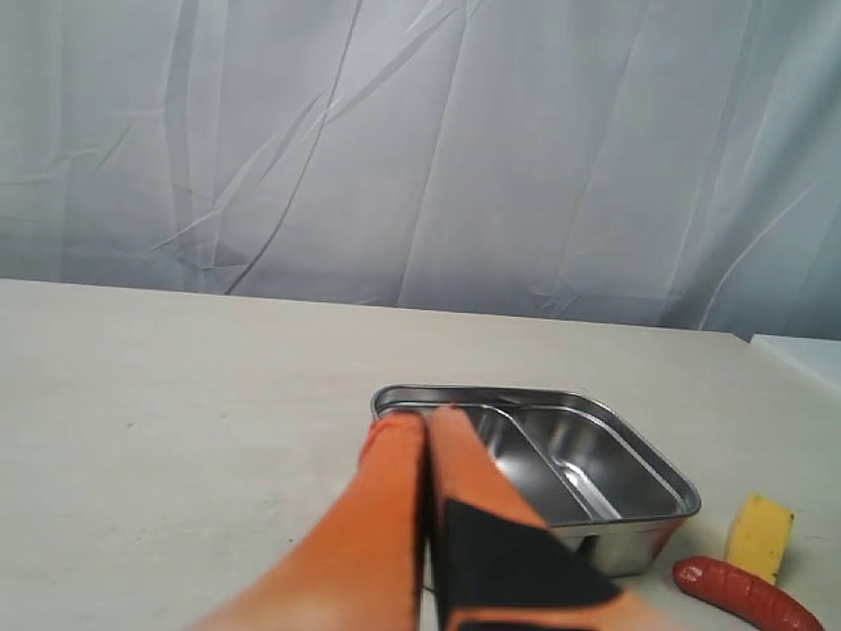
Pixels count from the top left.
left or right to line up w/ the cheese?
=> Right
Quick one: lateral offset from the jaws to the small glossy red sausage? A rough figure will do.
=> Right 188 mm
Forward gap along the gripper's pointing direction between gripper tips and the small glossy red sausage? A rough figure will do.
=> About 235 mm
